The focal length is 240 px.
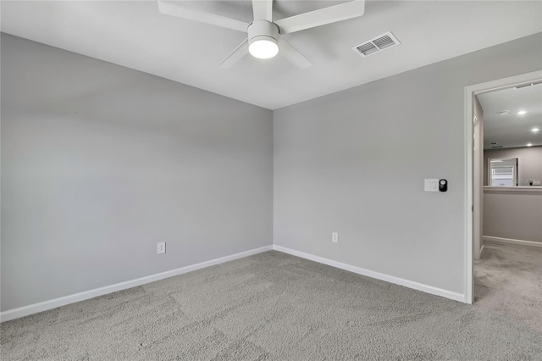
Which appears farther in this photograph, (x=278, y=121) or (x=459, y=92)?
(x=278, y=121)

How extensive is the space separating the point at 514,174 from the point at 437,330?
24.3ft

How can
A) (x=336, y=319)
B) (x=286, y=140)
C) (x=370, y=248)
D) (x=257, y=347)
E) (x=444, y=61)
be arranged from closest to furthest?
(x=257, y=347)
(x=336, y=319)
(x=444, y=61)
(x=370, y=248)
(x=286, y=140)

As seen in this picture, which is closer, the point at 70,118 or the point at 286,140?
the point at 70,118

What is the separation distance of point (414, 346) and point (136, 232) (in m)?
2.67

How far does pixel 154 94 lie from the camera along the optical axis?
2.75 m

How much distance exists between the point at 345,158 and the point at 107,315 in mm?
2953

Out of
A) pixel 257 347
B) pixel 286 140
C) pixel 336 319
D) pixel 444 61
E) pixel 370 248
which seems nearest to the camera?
pixel 257 347

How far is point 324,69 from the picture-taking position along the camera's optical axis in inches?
102

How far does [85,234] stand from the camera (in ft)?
7.48

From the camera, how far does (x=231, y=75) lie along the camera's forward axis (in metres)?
2.75

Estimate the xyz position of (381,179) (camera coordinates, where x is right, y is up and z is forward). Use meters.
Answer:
(1.28, 0.01, 2.81)

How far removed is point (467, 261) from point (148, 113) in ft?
11.6

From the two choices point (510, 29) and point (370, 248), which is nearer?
point (510, 29)

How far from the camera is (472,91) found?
7.29 ft

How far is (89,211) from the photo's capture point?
2.30 m

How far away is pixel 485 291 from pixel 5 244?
14.4 ft

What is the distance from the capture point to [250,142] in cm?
374

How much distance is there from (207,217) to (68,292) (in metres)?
1.52

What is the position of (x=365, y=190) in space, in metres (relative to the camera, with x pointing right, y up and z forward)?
(1.15, -0.12, 2.94)

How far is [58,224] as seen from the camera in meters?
2.16

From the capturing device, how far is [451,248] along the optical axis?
233 cm

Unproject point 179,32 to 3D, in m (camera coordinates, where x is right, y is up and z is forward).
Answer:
(-0.74, 1.19, 1.95)
